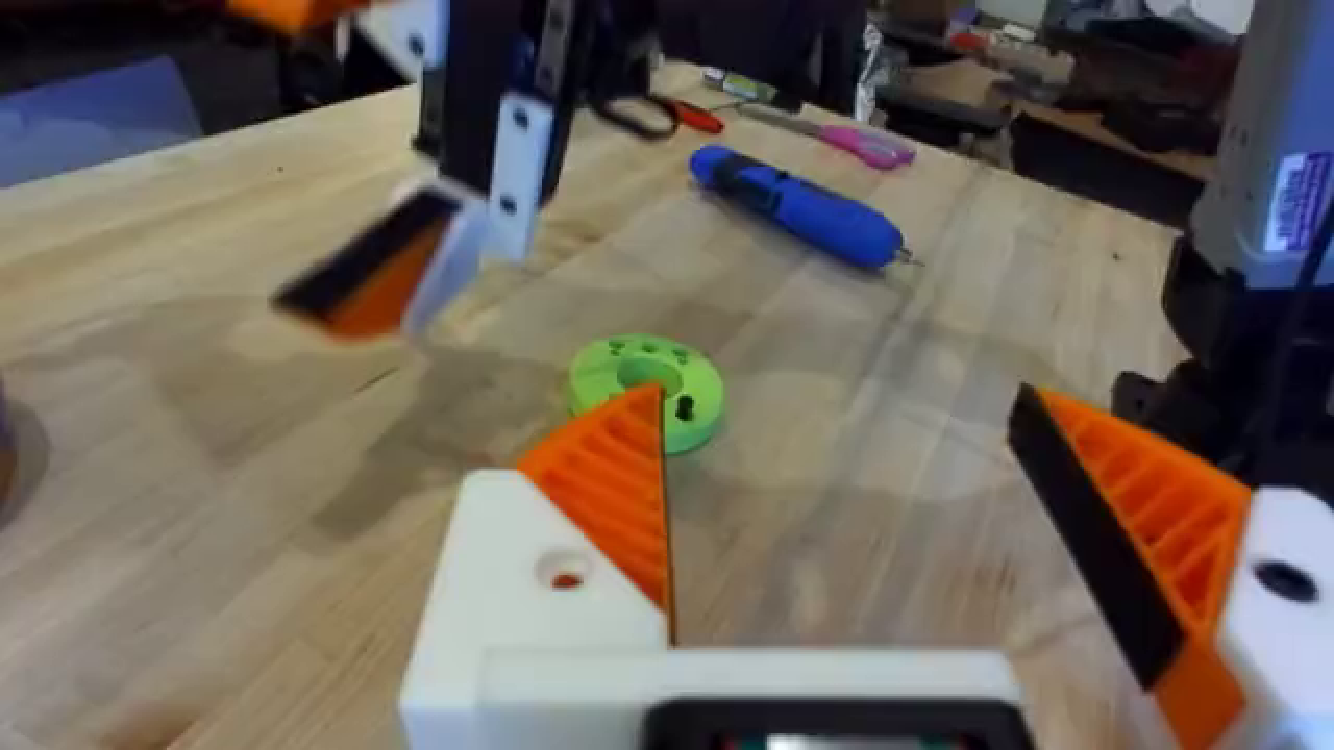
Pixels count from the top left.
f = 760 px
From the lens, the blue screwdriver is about 24.0 in away.
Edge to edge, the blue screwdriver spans 1.8 in.
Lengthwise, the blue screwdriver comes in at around 8.5 in.
